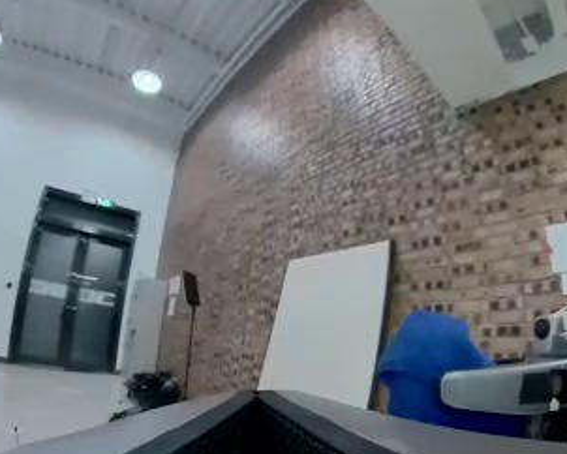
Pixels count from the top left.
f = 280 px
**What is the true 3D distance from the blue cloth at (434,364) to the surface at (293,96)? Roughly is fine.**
Roughly 330 cm in a straight line.

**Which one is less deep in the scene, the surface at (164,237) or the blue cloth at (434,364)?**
Pretty sure it's the blue cloth at (434,364).

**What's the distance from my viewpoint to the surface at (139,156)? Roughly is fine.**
It's about 565 cm away.

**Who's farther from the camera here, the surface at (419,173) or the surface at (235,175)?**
Looks like the surface at (235,175).

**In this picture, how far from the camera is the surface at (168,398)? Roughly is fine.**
That's 311 cm.

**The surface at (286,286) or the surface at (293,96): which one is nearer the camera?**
The closer one is the surface at (286,286).

